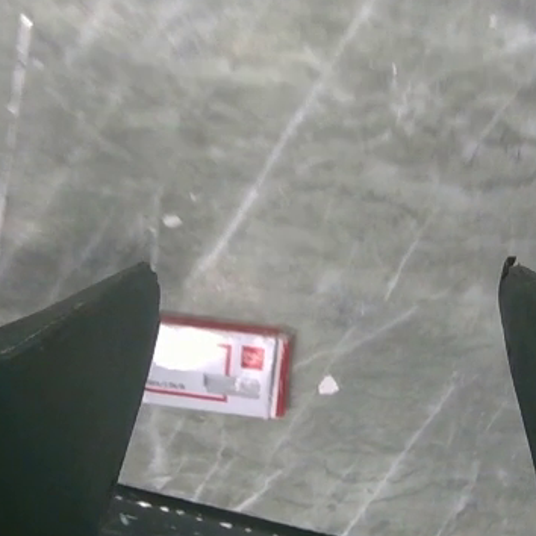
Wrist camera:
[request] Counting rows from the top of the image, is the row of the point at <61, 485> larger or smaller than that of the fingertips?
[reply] larger
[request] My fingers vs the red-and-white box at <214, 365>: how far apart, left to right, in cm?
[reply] 5.6 centimetres left
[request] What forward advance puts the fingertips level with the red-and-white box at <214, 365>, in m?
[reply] about 0.035 metres
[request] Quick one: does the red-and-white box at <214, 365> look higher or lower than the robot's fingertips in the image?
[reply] lower
